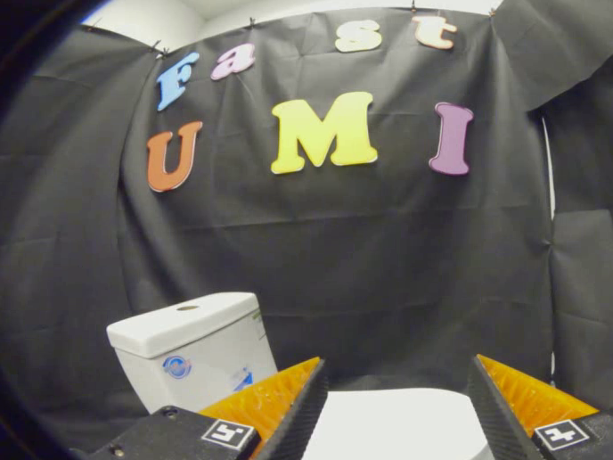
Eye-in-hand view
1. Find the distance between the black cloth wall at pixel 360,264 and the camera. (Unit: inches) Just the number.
41.4
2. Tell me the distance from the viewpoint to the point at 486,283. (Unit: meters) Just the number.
0.910
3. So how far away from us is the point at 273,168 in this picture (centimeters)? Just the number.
107.5
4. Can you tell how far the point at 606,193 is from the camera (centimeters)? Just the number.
44.8
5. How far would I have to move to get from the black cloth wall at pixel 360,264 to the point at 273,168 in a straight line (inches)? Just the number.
20.9
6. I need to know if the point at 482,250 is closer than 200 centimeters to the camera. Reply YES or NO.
YES
